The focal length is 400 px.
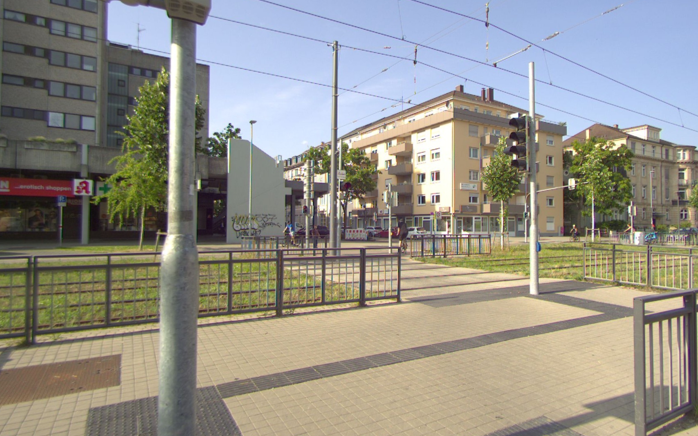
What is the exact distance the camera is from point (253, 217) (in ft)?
111

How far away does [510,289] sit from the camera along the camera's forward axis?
8.10m

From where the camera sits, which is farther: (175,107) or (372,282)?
(372,282)

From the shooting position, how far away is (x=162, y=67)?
176cm

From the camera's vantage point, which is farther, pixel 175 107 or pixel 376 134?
pixel 376 134

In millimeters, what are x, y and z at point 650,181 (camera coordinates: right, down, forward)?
(55511, -6528, 72897)

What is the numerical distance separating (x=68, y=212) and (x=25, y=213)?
122 inches

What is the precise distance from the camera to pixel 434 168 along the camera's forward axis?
51.5 metres

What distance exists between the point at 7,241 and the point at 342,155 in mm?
27847

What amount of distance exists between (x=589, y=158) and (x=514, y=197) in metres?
27.8

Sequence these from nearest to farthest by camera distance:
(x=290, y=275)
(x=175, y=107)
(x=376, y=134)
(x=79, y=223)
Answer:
1. (x=175, y=107)
2. (x=290, y=275)
3. (x=79, y=223)
4. (x=376, y=134)

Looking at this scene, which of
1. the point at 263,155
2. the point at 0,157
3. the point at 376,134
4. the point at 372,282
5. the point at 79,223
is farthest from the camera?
the point at 376,134

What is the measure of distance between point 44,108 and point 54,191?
14150mm

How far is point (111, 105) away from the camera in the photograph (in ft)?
152

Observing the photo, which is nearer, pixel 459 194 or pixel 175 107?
pixel 175 107

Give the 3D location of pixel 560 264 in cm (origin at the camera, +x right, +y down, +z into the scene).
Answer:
(725, 153, 1367)

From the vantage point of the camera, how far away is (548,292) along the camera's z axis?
7.85m

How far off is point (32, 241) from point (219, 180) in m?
14.9

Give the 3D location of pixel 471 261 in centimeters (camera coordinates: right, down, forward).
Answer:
(452, 153, 1478)

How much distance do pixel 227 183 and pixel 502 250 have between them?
2173cm

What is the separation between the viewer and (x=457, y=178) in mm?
49225

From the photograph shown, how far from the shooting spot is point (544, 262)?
48.0 feet

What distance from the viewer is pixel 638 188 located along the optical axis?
7117 centimetres
